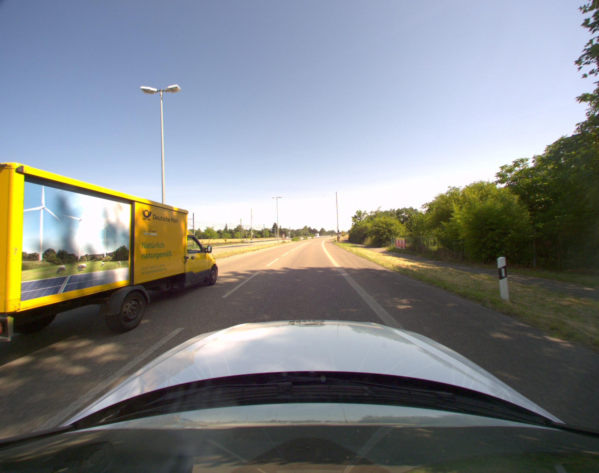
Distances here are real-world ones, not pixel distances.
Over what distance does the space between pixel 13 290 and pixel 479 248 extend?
58.7 feet

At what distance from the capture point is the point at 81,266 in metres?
2.89

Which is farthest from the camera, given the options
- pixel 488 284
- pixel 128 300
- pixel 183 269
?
pixel 488 284

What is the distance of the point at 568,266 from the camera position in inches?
465

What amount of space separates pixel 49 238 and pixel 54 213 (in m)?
0.28

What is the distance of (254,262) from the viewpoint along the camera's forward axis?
44.6ft

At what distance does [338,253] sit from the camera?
19.7 m

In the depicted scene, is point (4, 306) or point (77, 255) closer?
point (4, 306)

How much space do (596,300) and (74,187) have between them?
35.8 feet

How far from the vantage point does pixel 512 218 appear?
12.2 meters

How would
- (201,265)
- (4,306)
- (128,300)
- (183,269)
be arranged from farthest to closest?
1. (201,265)
2. (183,269)
3. (128,300)
4. (4,306)

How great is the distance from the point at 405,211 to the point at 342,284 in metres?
78.2

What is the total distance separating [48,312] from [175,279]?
2543 mm

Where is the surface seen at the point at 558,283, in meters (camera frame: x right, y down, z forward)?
(9.08, 1.72, 7.98)

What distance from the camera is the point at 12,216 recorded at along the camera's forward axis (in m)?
2.24

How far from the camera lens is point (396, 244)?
26.9m

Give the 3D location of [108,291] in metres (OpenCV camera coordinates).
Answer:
(-2.86, 0.81, 3.27)

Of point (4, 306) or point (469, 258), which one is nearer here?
point (4, 306)

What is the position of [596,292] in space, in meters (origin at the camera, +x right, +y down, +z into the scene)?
(8.88, 1.70, 6.80)

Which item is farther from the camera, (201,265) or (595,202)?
(595,202)

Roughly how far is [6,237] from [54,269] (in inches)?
21.7

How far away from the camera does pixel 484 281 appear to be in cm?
793

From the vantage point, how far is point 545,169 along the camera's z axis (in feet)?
49.8
